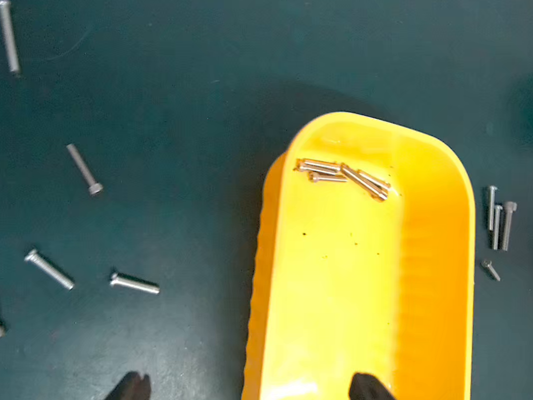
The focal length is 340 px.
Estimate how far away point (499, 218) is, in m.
0.343
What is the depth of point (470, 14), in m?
0.355
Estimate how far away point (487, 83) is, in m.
0.354
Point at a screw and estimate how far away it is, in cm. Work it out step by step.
Pixel: (33, 257)
Edges: (28, 253), (73, 284)
Size in pixels = √((73 − 28)² + (284 − 253)²) = 55 px
Real size ≈ 3.3 cm
Depth = focal length × real size ÷ size in pixels = 340 × 3.3 ÷ 55 = 20.4 cm
